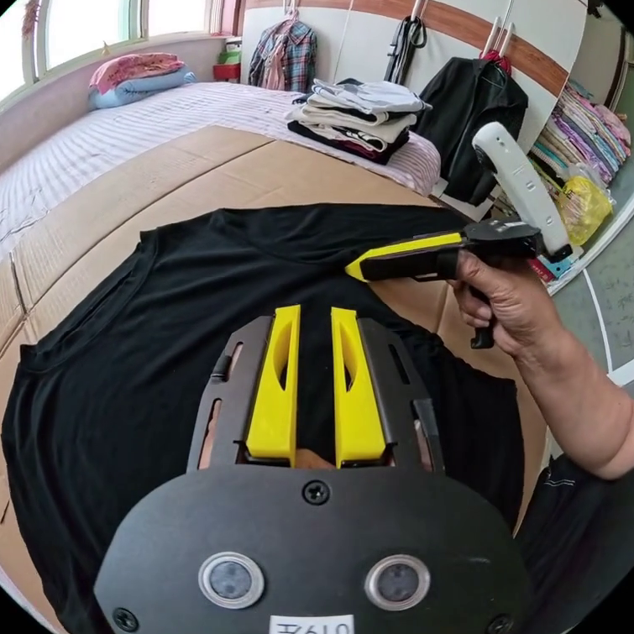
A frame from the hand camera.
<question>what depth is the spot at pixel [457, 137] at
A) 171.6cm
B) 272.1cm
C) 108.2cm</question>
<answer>C</answer>
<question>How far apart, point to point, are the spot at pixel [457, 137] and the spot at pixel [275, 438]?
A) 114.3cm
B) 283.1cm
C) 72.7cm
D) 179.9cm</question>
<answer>D</answer>
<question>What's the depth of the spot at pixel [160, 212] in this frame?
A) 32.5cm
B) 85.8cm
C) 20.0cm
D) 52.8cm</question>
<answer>A</answer>
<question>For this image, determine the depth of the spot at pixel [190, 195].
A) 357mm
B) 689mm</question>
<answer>A</answer>
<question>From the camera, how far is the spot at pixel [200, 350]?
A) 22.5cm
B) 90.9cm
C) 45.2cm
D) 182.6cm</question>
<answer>A</answer>
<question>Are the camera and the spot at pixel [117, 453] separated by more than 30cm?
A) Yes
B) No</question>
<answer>B</answer>
